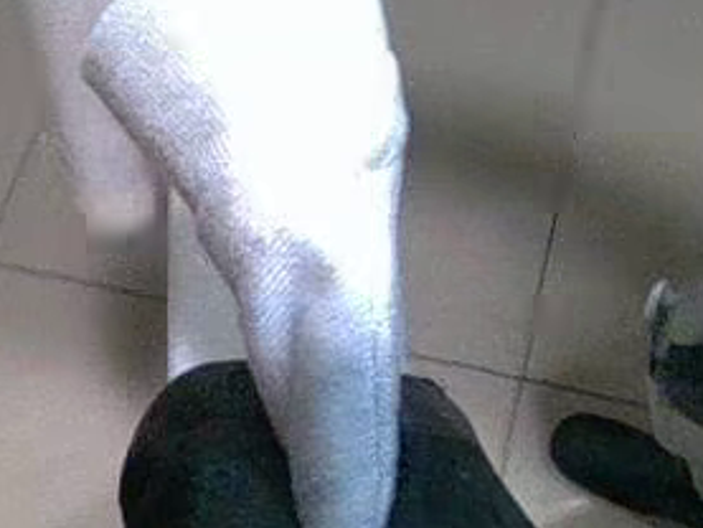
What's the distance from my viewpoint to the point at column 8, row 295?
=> 0.994 m
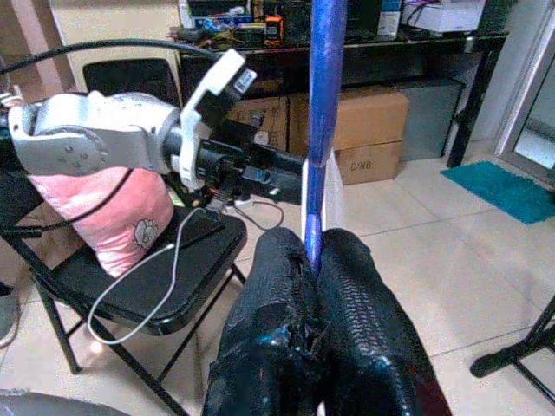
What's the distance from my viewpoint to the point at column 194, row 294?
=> 0.804 m
